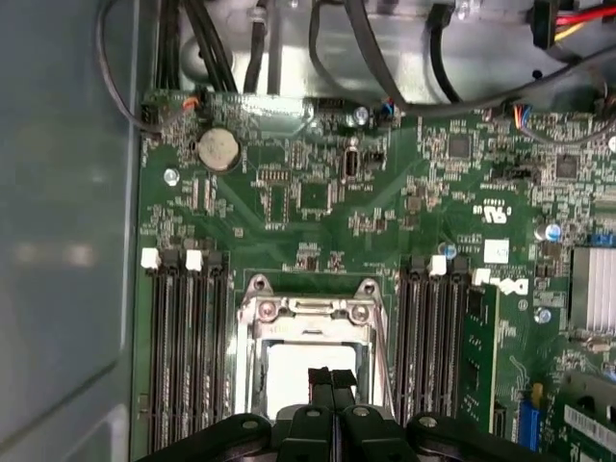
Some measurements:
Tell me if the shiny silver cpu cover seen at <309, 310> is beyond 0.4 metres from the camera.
Nope.
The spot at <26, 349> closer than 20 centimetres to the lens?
Yep.
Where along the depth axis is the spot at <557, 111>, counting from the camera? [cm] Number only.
19.8
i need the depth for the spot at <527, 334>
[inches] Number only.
7.8
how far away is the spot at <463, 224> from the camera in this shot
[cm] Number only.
19.7
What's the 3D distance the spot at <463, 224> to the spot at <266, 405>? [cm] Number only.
13.5
